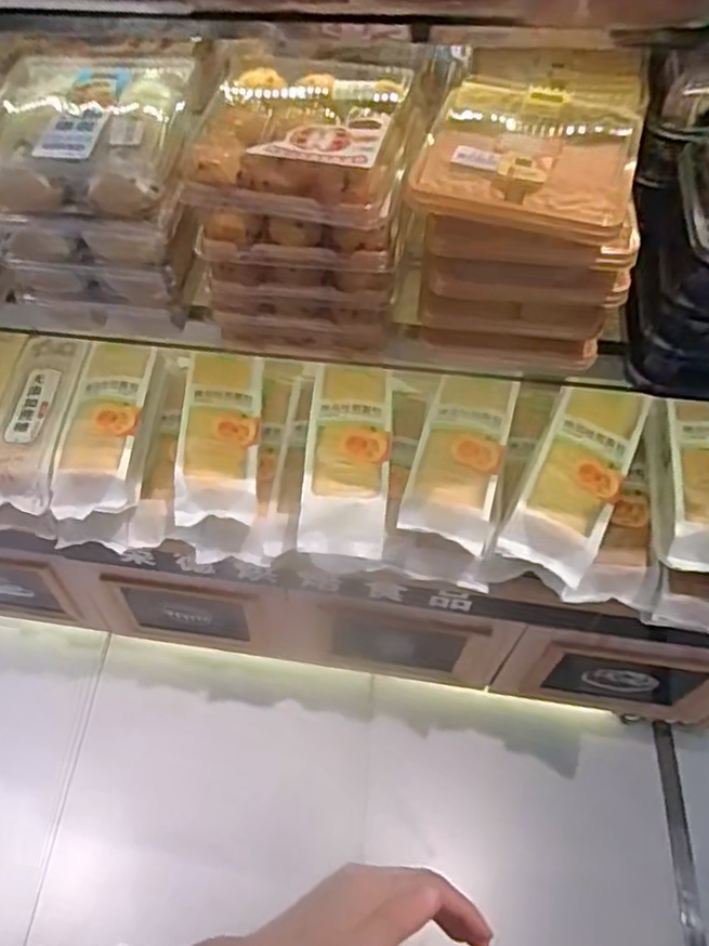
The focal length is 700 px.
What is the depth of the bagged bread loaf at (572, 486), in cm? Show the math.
Opposite edges: (619, 391), (539, 573)
Real span ≈ 27.5 cm
Span in pixels = sqrt((619 - 539)^2 + (573 - 391)^2) = 199 px
Distance = focal length * real span / span in pixels = 700 * 27.5 / 199 = 96.7 cm
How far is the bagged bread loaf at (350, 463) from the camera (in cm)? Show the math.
Opposite edges: (353, 368), (338, 558)
Real span ≈ 27.2 cm
Span in pixels = sqrt((353 - 338)^2 + (558 - 368)^2) = 191 px
Distance = focal length * real span / span in pixels = 700 * 27.2 / 191 = 99.7 cm
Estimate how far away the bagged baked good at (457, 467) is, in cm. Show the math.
Opposite edges: (474, 377), (444, 540)
Real span ≈ 23.1 cm
Span in pixels = sqrt((474 - 444)^2 + (540 - 377)^2) = 166 px
Distance = focal length * real span / span in pixels = 700 * 23.1 / 166 = 97.4 cm
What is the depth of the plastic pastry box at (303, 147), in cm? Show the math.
Opposite edges: (191, 134), (422, 134)
Real span ≈ 22.0 cm
Span in pixels = 422 - 191 = 231 px
Distance = focal length * real span / span in pixels = 700 * 22.0 / 231 = 66.7 cm
